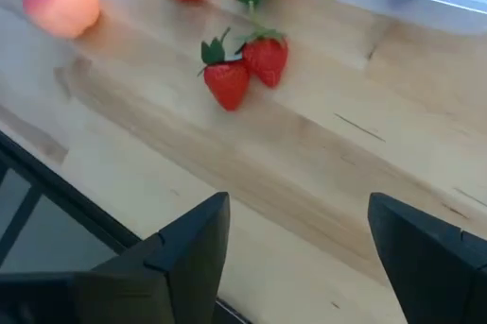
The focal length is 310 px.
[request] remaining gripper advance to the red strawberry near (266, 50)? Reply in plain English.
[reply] 12.2 cm along the approach axis.
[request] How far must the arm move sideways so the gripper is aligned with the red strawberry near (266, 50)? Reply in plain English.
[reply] 1.9 cm to the left to line up with the red strawberry near (266, 50).
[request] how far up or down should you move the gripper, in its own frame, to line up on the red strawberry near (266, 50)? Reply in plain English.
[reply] I'd say 4.9 cm up.
